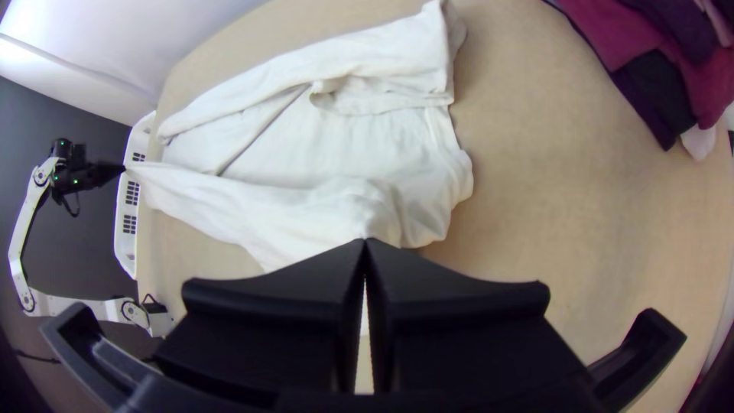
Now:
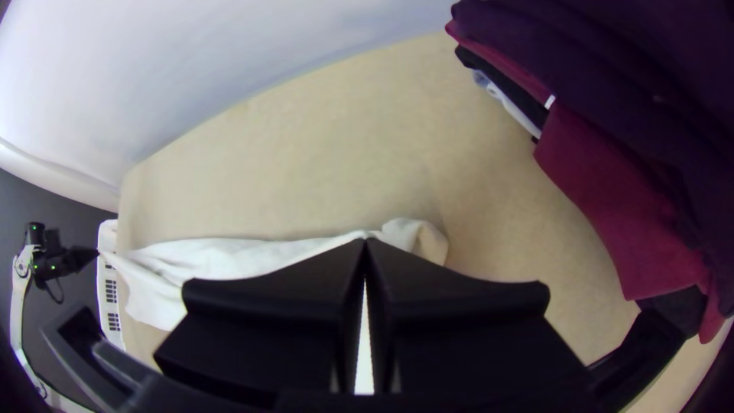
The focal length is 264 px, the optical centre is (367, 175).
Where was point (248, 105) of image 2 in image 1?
out of view
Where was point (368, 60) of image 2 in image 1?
out of view
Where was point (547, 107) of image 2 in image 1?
out of view
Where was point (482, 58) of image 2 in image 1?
out of view
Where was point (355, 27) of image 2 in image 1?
out of view
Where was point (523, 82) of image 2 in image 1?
out of view
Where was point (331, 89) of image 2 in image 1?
out of view
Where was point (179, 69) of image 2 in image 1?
out of view
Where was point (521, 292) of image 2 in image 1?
on the gripper
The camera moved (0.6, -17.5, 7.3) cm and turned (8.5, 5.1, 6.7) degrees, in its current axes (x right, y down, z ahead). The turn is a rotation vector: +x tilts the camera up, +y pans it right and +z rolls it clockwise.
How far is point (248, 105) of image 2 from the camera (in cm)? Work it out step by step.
In image 1: out of view, so can't triangulate
Depth ≈ 32.2 cm
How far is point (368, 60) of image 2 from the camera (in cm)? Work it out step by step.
In image 1: out of view, so can't triangulate
Depth ≈ 26.2 cm
